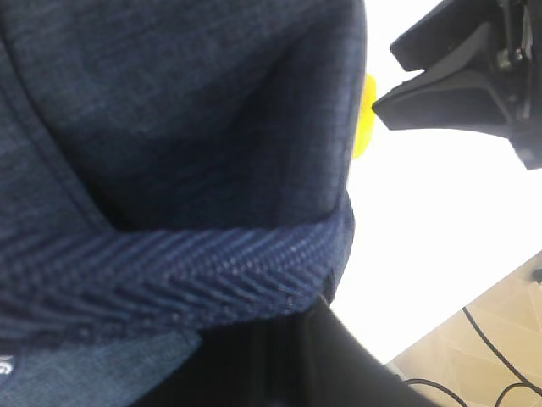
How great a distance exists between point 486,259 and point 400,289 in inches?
3.96

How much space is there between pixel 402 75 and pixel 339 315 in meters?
0.21

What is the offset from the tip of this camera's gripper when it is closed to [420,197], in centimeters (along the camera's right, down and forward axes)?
(12.9, -2.9, 24.8)

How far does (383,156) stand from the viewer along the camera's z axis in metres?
0.35

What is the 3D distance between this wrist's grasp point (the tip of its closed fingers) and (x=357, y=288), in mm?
236

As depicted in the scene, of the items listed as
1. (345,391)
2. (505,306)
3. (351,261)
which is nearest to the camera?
(345,391)

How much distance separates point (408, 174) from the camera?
1.192 feet

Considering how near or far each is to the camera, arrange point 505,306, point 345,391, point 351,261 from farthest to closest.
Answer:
point 505,306 > point 351,261 > point 345,391

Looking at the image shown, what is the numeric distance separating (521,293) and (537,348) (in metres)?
0.21

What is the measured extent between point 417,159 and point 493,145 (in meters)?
0.09

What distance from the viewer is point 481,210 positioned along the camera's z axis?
39.3cm

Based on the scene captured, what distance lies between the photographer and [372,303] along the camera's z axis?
0.35 m

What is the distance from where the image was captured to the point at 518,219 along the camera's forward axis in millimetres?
410

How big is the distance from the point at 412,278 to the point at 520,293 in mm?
1343

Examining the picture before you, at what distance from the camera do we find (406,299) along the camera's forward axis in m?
0.36

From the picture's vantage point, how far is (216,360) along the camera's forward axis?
7.4cm

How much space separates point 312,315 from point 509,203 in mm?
388

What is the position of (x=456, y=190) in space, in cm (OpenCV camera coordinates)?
(16.9, 0.1, 38.2)

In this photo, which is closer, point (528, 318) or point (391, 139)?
point (391, 139)

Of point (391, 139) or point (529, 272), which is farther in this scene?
point (529, 272)

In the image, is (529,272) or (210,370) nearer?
(210,370)

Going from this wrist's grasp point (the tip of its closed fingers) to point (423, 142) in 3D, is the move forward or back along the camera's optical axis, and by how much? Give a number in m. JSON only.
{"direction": "forward", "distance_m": 0.250}

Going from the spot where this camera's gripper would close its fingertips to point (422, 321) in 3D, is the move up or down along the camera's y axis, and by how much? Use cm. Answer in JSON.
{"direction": "down", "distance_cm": 7.9}

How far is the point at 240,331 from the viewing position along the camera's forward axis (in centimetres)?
8.5

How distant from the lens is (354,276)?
13.41 inches

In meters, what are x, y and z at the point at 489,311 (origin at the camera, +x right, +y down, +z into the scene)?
(0.722, 0.403, 1.393)

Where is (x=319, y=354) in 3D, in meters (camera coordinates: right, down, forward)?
(0.009, 0.030, 0.076)
